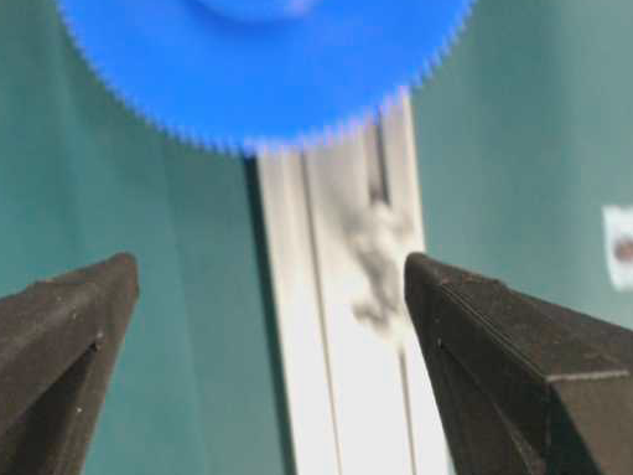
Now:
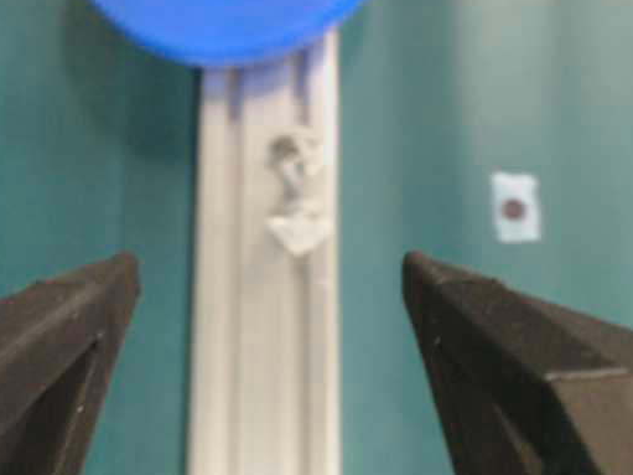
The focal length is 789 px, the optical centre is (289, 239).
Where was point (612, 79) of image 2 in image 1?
out of view
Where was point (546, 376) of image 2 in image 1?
on the gripper
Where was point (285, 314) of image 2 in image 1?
[390, 405]
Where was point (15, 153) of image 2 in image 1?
[57, 221]
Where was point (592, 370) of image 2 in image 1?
on the gripper
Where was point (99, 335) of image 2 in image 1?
on the gripper
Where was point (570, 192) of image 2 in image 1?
out of view
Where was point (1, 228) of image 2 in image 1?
hidden
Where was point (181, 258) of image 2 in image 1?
[263, 325]
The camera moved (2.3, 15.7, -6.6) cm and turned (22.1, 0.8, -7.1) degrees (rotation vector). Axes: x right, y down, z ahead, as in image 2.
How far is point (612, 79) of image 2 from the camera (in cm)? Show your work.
Match in image 1: out of view, so can't triangulate
Estimated depth ≈ 37.3 cm
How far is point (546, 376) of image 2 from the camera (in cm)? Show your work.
Match in image 1: it moves with the camera, so can't triangulate
Estimated depth ≈ 9.6 cm
